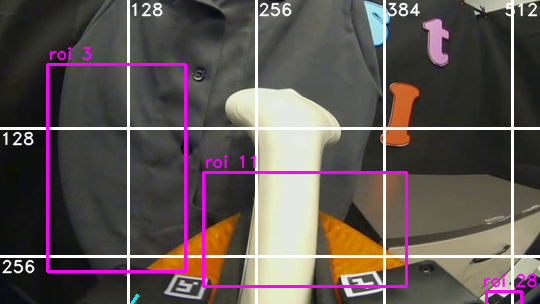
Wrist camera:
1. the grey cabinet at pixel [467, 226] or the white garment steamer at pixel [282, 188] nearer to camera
the white garment steamer
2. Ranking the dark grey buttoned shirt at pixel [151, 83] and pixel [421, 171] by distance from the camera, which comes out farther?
pixel [421, 171]
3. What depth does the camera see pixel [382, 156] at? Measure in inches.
about 41.2 in
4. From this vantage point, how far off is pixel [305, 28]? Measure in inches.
about 11.4 in
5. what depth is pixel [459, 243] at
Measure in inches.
about 9.6 in
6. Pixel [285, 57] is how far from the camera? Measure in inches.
about 11.5 in
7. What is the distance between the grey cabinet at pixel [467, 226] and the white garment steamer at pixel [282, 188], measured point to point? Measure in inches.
about 12.0 in
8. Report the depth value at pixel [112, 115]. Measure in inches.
about 10.9 in
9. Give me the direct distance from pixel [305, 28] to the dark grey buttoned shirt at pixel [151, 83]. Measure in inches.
about 8.8 in
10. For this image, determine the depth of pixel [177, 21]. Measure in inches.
about 10.6 in
